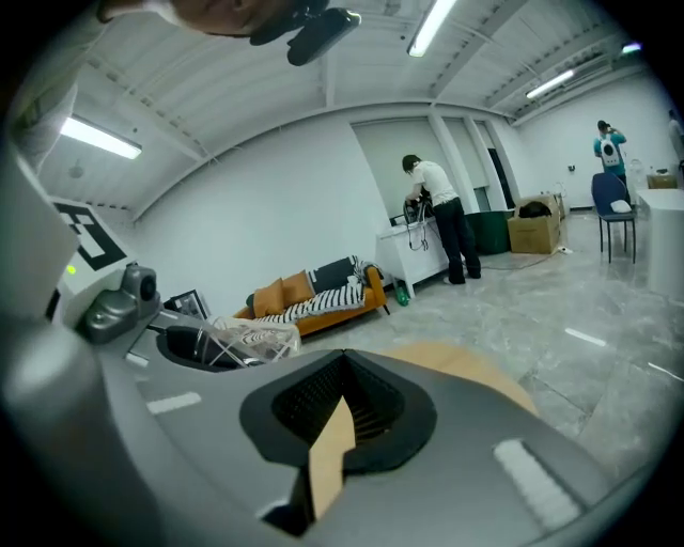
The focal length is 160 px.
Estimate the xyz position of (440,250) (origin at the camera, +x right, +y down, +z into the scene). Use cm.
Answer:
(131.3, -29.6, 197.4)

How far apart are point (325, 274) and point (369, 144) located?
7.656ft

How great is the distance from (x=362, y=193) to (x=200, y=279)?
3.02 m

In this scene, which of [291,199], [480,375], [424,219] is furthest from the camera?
[291,199]

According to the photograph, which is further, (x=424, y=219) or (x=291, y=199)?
(x=291, y=199)

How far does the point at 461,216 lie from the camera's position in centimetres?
164.8

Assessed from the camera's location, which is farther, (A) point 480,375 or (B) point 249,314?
(B) point 249,314

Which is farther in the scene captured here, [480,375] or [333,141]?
[333,141]

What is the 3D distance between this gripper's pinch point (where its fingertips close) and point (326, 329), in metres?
2.02

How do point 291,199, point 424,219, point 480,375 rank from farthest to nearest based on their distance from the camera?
point 291,199 → point 424,219 → point 480,375

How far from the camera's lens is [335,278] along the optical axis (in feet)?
7.29

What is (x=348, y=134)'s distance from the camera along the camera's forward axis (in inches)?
84.50

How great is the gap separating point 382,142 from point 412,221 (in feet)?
5.56

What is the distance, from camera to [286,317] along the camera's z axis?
5.587 feet

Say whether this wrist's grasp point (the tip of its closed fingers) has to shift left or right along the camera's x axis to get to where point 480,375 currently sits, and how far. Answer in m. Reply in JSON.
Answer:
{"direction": "right", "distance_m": 0.372}

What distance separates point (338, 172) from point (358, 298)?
74.88 inches

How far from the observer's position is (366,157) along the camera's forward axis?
2386 millimetres

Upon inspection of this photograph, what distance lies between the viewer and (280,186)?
2.18 m

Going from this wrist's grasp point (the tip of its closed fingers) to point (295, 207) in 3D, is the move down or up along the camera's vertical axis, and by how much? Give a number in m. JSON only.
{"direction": "up", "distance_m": 1.011}

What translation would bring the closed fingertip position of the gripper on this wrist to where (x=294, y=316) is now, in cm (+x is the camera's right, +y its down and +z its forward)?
(-51.0, 42.0, 155.5)

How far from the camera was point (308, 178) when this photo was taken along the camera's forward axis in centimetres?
220.5

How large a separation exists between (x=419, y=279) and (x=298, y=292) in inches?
61.64

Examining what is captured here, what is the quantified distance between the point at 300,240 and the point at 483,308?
2.38m

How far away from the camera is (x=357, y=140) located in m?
2.18

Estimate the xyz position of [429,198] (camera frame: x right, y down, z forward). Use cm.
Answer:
(110.7, -95.7, 183.5)

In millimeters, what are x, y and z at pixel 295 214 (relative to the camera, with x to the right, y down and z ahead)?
(-697, -862, 2265)

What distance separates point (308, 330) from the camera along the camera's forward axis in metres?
1.69
